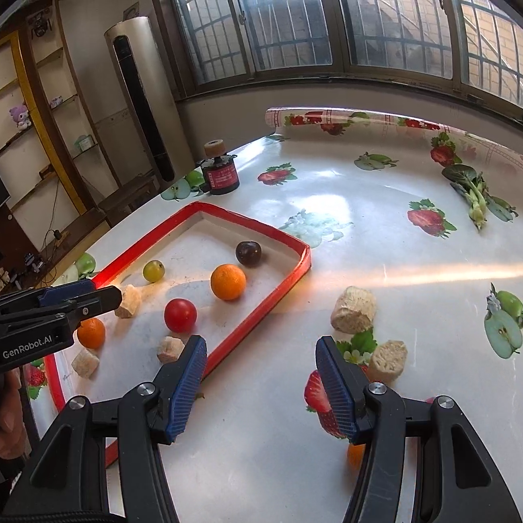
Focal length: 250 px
<question>The red tomato near column 180, row 313 and the green fruit near column 86, row 264: which one is nearer to the camera?</question>
<answer>I'd say the red tomato.</answer>
<question>Verify: width of the dark purple round fruit near column 247, row 251 > 1.2 cm?</question>
<answer>Yes.</answer>
<question>Set the gripper width for the orange near column 227, row 278: how wide is it?</question>
<answer>I'd estimate 3.4 cm.</answer>
<question>Taking depth into account, what's the distance between the dark purple round fruit near column 247, row 251 and the orange near column 227, row 278?</question>
<answer>Roughly 4.6 cm.</answer>
